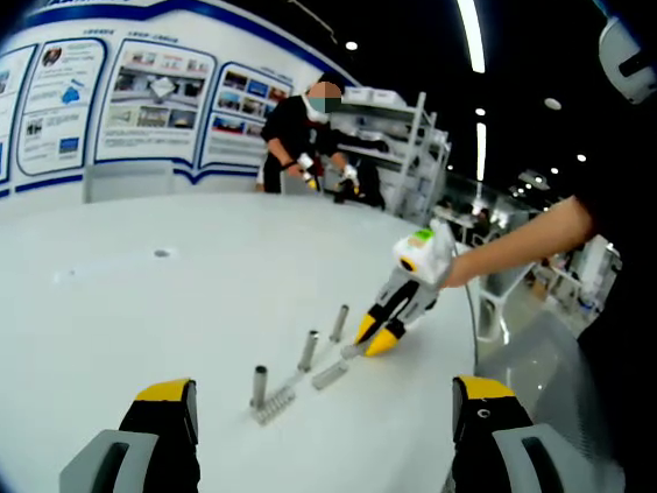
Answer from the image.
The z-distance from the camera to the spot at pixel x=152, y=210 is 0.68 meters.
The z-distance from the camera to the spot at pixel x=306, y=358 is 0.26 meters.
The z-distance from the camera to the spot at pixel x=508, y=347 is 0.30 meters.
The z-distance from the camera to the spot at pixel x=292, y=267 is 0.54 meters.
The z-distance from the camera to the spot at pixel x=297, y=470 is 0.15 meters.
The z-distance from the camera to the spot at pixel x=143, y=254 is 0.41 meters.
